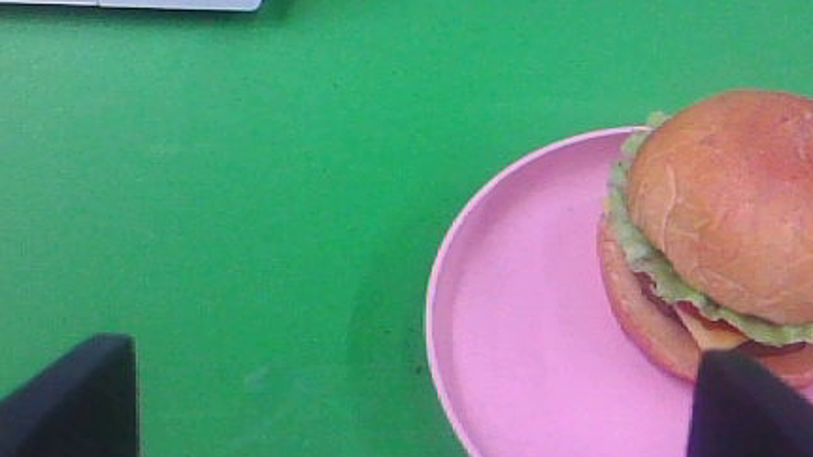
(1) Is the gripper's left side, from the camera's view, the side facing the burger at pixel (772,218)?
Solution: no
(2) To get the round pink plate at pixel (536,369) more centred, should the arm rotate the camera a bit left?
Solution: no
